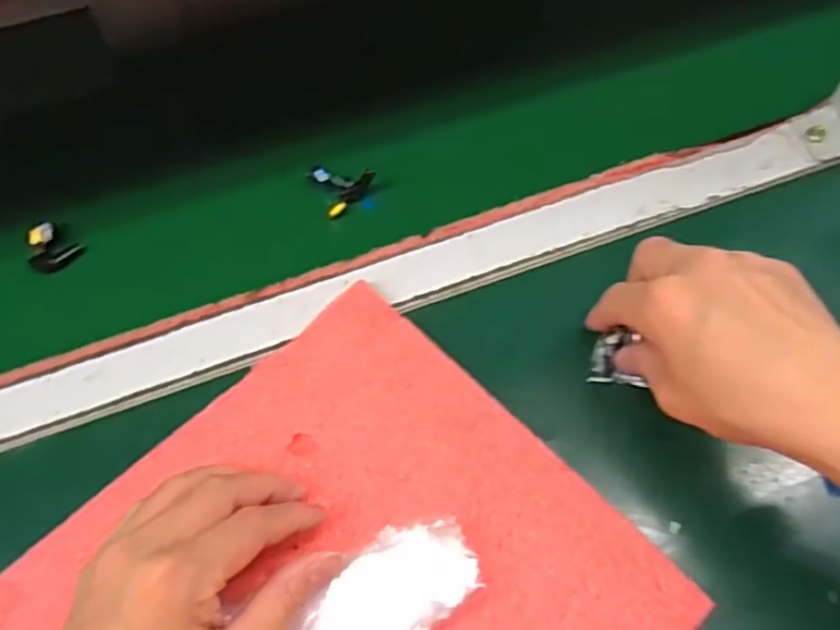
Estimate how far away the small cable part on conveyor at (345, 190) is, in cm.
47.9
